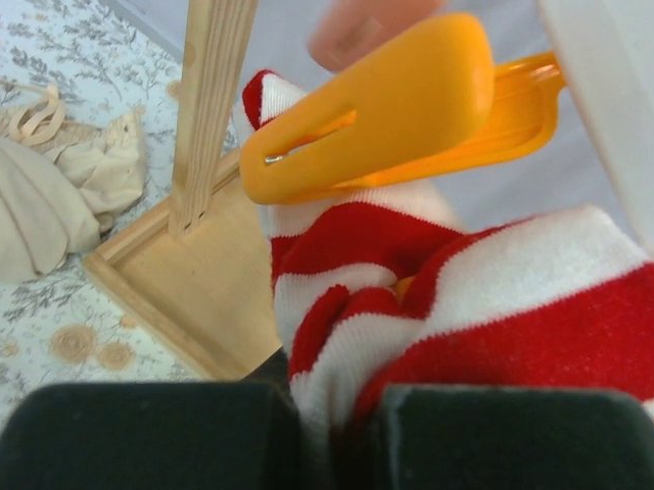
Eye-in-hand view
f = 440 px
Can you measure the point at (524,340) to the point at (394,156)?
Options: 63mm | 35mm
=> 35mm
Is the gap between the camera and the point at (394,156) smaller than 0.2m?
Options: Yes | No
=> Yes
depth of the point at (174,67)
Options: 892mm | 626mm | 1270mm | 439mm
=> 626mm
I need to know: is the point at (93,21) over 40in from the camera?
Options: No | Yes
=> No
